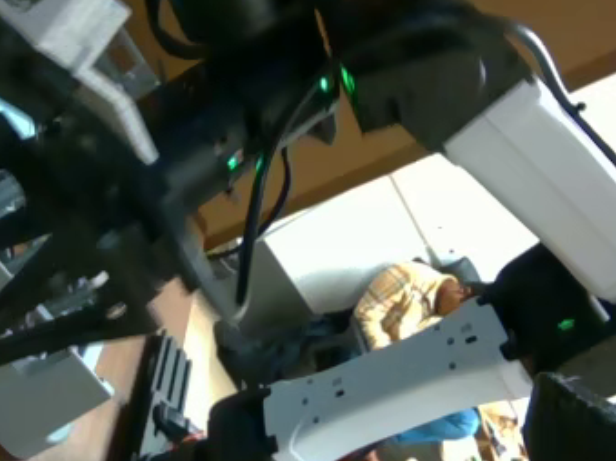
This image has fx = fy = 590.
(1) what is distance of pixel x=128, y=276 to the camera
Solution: It's 0.225 m away.
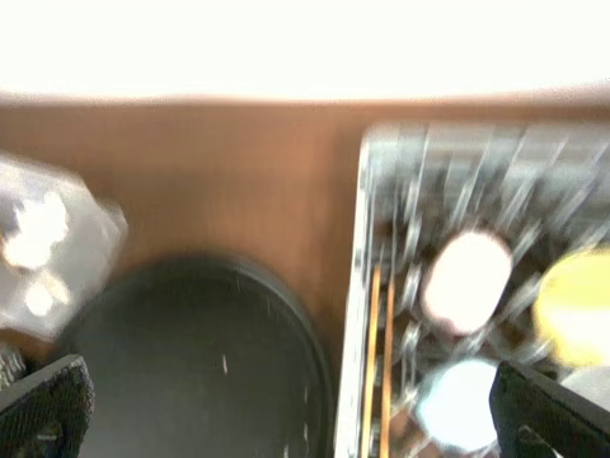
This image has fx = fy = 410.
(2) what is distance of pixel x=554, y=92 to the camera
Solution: It's 0.571 m away.
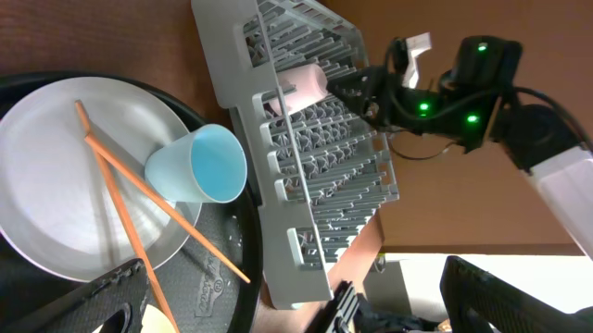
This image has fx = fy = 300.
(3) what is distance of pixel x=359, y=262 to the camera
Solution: It's 0.763 m away.
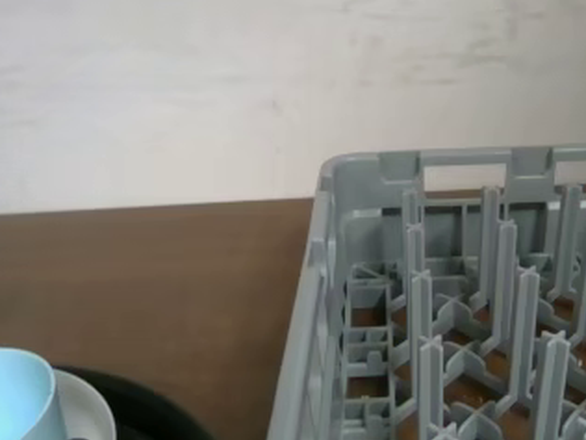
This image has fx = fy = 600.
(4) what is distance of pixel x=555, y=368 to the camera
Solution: It's 0.244 m away.
